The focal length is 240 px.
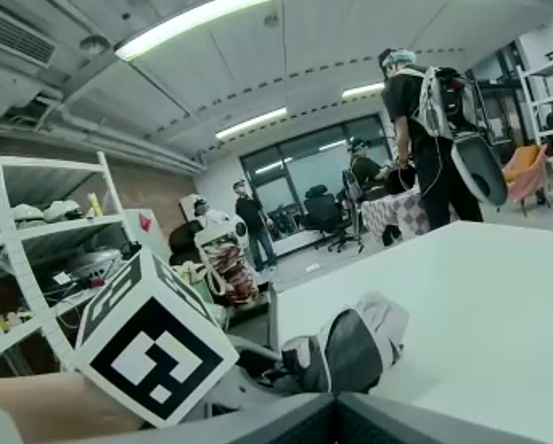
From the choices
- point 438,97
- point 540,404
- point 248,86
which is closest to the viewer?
point 540,404

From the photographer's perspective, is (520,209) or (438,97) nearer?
(438,97)

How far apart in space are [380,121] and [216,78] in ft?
10.863

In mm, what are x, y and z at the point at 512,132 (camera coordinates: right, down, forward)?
(5980, -2850, 4642)

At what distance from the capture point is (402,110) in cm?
125.9

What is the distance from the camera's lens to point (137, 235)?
2.120m

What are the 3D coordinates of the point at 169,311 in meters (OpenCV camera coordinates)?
(-0.058, 0.044, 0.123)

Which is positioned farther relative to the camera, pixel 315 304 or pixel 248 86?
pixel 248 86

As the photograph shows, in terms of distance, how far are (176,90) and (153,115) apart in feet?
1.784

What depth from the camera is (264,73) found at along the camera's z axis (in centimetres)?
340.7

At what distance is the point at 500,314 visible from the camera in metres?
0.190

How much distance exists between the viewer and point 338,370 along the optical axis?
0.173 m

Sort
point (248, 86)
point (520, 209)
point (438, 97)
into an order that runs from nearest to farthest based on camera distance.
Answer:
point (438, 97) → point (520, 209) → point (248, 86)

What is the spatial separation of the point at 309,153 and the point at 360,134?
113.5cm

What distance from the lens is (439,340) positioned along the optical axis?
0.207 meters

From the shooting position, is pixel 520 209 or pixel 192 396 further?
pixel 520 209

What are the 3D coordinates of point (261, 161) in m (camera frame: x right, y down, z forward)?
(-0.323, -1.216, 5.116)

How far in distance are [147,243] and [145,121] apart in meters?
2.161

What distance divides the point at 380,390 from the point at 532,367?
14.9 cm

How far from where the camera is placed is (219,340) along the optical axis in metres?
0.127

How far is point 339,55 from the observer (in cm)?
334.6

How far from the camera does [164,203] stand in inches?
163.91

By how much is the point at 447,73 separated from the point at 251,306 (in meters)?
1.546
